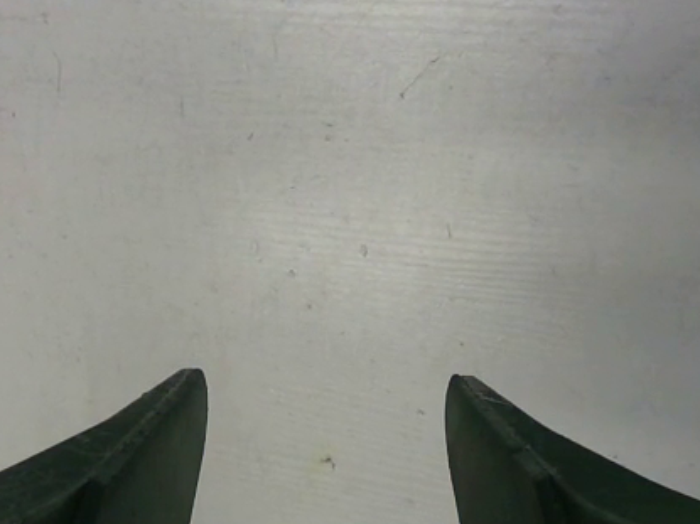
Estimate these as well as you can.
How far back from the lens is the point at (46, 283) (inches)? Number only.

14.2

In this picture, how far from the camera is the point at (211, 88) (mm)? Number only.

293

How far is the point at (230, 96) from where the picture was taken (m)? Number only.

0.292

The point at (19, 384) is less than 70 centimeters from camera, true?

Yep.

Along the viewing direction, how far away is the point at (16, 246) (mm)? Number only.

359

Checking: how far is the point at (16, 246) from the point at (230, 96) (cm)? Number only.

16.0

